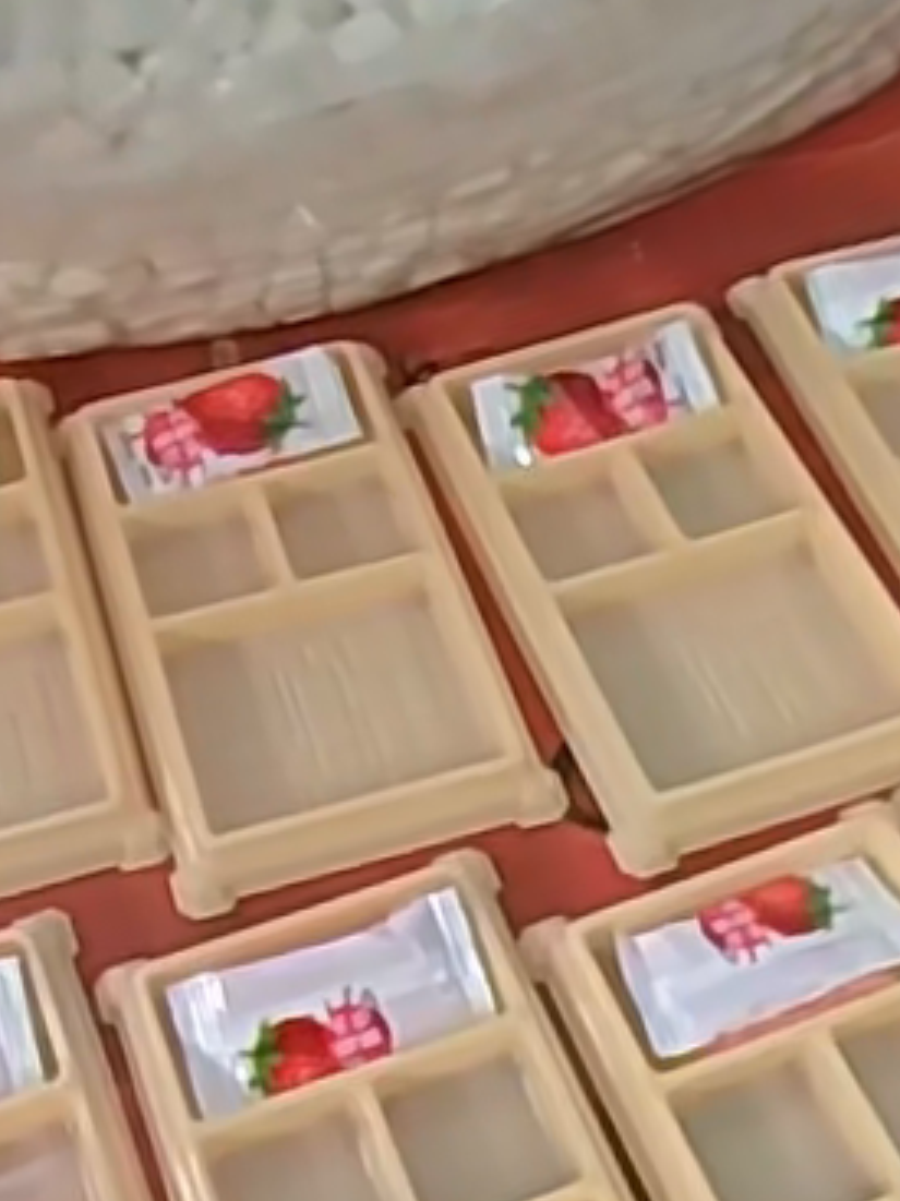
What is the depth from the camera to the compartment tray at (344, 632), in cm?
42.2
